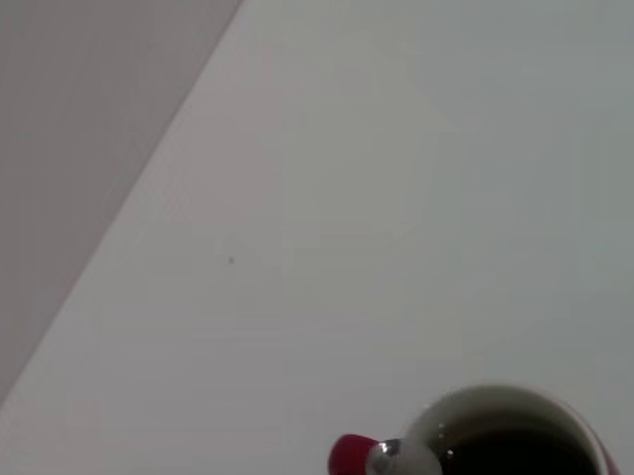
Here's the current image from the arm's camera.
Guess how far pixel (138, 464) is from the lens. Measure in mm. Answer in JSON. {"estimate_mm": 469}
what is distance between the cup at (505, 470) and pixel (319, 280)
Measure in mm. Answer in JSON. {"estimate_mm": 179}
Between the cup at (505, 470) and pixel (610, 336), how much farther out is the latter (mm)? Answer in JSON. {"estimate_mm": 71}
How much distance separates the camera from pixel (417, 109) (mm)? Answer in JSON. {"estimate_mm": 560}
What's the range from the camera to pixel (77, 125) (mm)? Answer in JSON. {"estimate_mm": 542}
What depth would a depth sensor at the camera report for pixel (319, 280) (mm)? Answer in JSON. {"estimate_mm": 503}
